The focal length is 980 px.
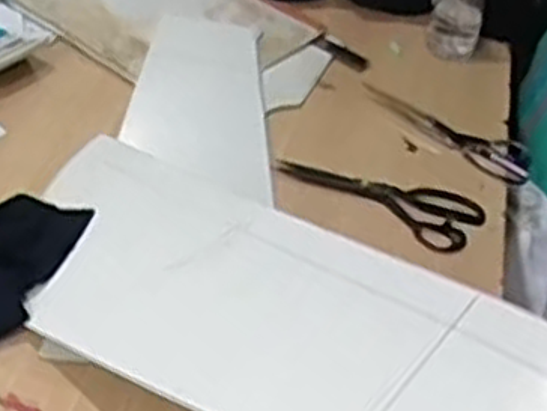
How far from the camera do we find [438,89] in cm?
126.1

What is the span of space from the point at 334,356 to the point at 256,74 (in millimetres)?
606

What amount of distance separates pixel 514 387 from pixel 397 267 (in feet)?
0.431

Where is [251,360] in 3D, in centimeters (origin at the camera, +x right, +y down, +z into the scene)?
(-1.8, 11.1, 72.3)

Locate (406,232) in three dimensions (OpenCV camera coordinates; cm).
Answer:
(13.4, 2.7, 104.9)

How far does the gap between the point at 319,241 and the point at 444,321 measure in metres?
0.139

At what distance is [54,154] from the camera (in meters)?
1.043

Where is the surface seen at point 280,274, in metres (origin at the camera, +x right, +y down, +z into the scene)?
(0.003, 0.053, 0.775)

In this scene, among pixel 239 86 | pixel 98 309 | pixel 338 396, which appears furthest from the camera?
pixel 239 86

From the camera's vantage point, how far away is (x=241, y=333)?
2.439 ft

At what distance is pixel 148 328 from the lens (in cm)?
79.2

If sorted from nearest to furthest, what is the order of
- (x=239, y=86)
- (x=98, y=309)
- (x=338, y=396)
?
(x=338, y=396) < (x=98, y=309) < (x=239, y=86)

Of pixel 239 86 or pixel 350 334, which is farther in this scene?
pixel 239 86

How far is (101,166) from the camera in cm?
99.0

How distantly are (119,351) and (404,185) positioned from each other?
46.1 centimetres

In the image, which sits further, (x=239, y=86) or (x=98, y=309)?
(x=239, y=86)

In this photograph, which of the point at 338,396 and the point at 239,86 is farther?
the point at 239,86

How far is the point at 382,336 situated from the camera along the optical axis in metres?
0.689

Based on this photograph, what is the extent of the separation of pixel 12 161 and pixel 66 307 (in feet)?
0.805

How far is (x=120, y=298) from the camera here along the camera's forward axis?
0.835 m

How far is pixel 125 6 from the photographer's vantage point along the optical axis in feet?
4.676

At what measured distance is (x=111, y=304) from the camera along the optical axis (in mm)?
833

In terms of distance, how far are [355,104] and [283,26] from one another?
0.188 m
